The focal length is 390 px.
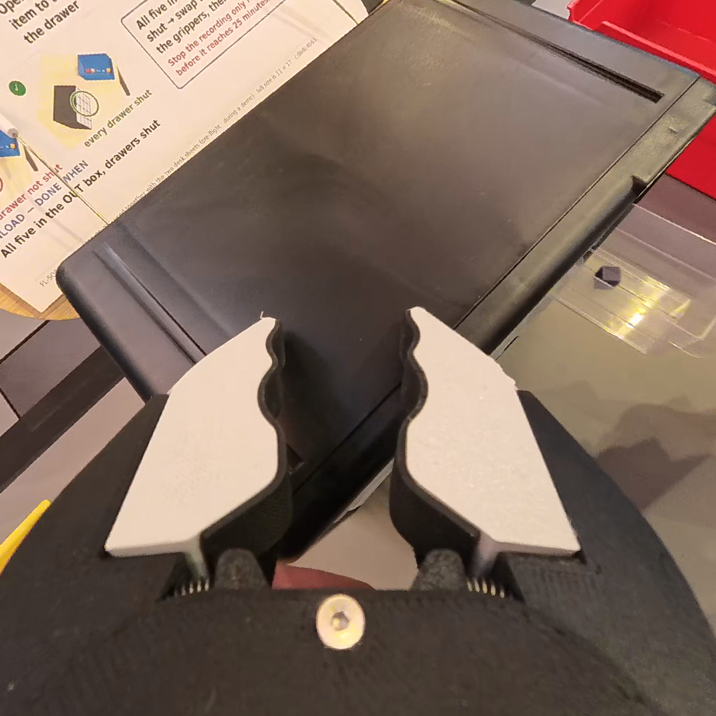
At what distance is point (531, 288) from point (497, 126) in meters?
0.077

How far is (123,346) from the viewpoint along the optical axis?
154 mm

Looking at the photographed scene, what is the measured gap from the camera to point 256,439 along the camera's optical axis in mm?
79

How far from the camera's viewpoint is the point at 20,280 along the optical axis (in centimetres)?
20.0

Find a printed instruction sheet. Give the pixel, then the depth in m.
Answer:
(88,50), 0.196 m

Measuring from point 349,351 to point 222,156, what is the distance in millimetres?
115

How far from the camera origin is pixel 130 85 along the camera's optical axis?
0.208m

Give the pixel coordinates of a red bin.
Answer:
(704, 50)

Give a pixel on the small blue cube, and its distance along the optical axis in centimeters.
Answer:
(606,277), 21.6 centimeters

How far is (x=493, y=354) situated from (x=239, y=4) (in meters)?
0.252

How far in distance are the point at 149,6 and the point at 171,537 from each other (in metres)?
0.276

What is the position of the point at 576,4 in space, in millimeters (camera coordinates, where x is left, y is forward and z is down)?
(-193, 351, -316)

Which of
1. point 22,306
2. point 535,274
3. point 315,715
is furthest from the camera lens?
point 22,306

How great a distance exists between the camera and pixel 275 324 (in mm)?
117

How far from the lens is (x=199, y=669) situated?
4.5cm

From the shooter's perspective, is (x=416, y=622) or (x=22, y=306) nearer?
(x=416, y=622)

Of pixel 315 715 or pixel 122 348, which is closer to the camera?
pixel 315 715

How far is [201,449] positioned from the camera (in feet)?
0.250

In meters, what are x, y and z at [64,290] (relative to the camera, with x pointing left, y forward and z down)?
(0.130, 0.167, -0.030)

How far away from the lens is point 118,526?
0.062 metres

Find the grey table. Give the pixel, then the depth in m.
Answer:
(663,479), 0.320 m
